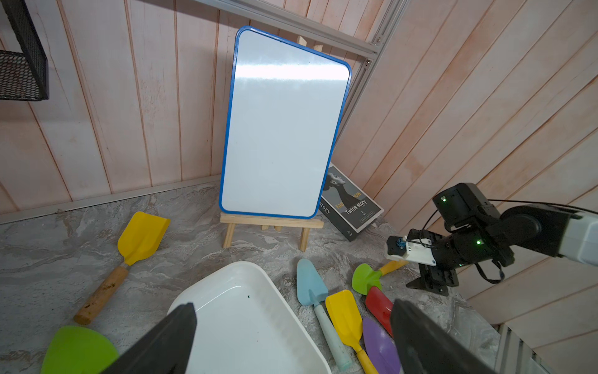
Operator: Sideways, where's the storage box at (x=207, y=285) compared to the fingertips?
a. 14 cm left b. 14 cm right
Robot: a.
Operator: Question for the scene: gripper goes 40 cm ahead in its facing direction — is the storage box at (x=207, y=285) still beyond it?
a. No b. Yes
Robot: a.
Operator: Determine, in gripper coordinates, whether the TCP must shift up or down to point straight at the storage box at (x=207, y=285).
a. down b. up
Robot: a.
